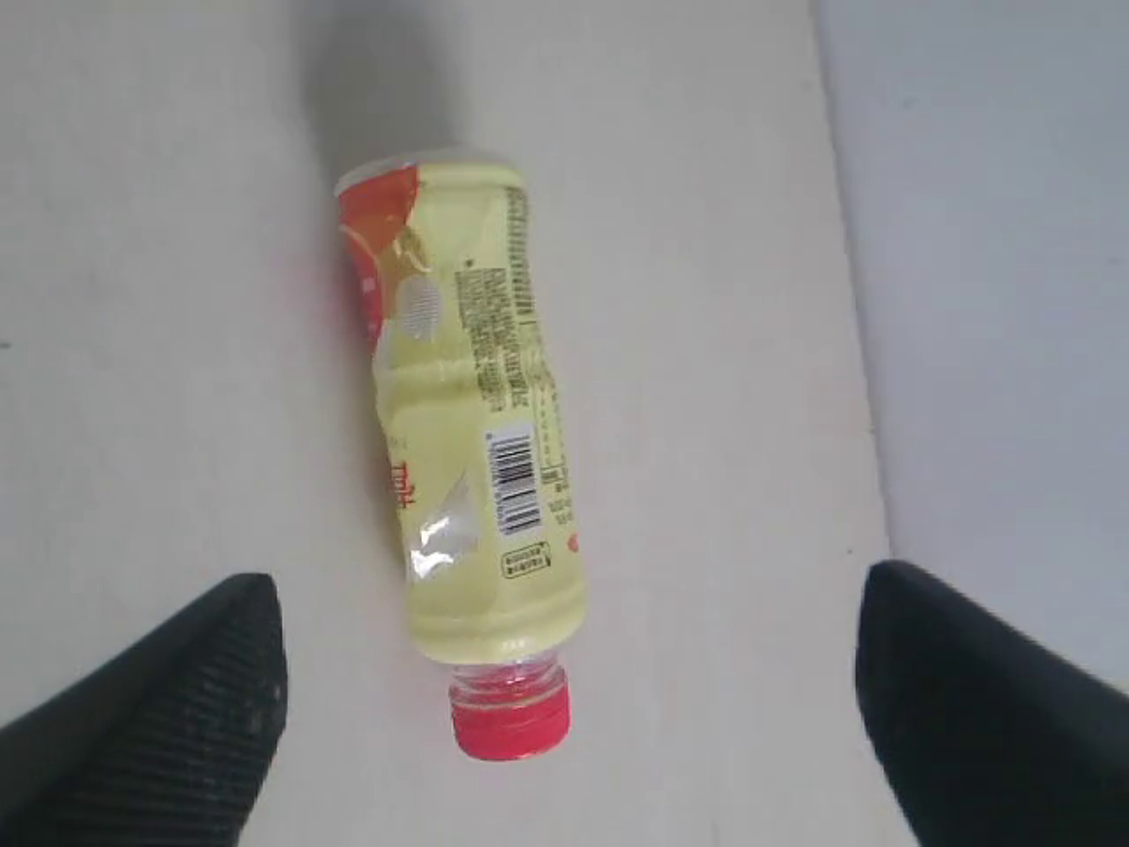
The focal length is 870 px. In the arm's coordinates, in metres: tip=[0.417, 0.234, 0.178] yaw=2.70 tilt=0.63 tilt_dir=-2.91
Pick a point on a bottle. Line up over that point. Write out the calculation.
Bottle: pixel (468, 443)
Where the gripper would land: (260, 491)
Error right in the image: about 0.050 m
Error up in the image: about 0.018 m
Image right, in the arm's axes = (cos(yaw), sin(yaw)) = (cos(2.70), sin(2.70)) = (-0.904, 0.427)
Image up, in the arm's axes = (-sin(yaw), cos(yaw)) = (-0.427, -0.904)
Move = error right * image right + error up * image up = 0.050 * (-0.904, 0.427) + 0.018 * (-0.427, -0.904) = (-0.053, 0.005) m
New position = tip + move = (0.417, 0.234) + (-0.053, 0.005) = (0.364, 0.239) m
Length of the move = sqrt((-0.053)^2 + 0.005^2) = 0.053 m
Lined up to begin with (within 0.02 m)? 0.053 >= 0.02, so no
